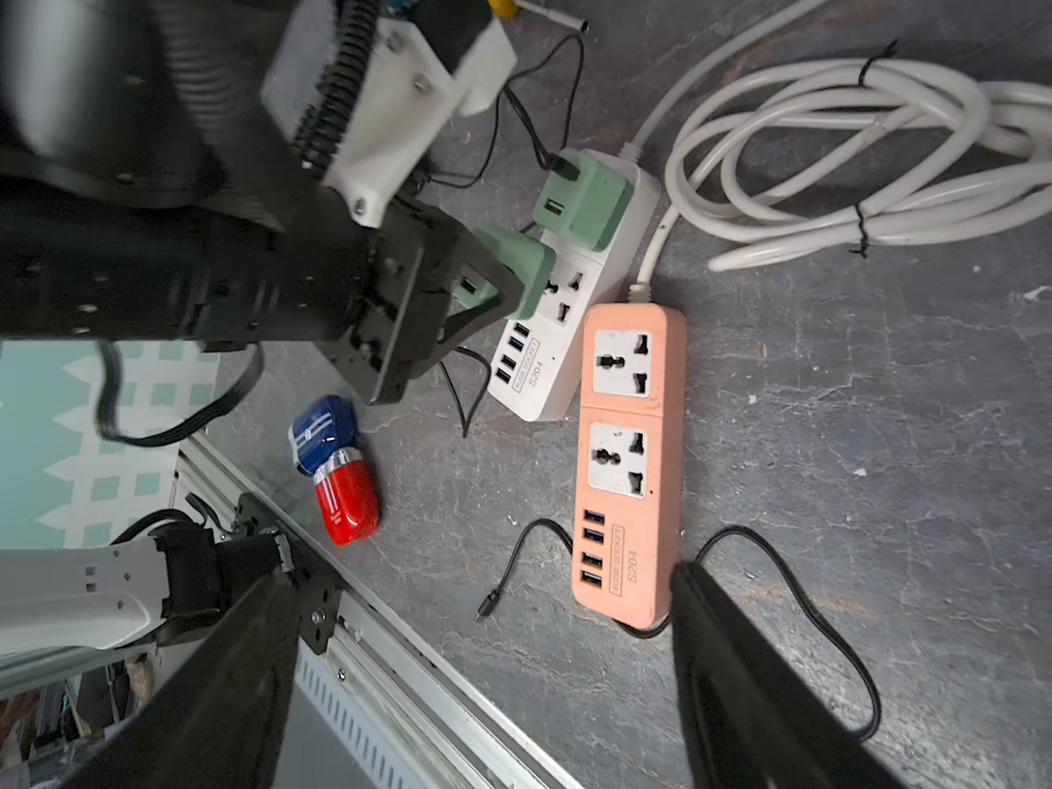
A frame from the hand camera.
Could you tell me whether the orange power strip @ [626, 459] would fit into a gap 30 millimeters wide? No
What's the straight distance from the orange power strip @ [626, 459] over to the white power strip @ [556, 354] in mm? Around 71 millimeters
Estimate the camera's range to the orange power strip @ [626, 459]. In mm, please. Around 283 millimeters
